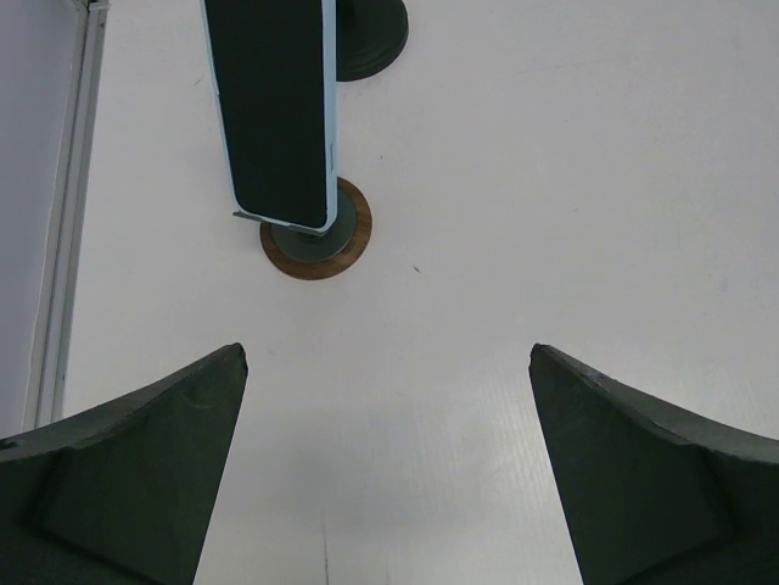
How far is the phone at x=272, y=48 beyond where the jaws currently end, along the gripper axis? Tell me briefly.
Estimated 182 mm.

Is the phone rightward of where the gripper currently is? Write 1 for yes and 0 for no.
0

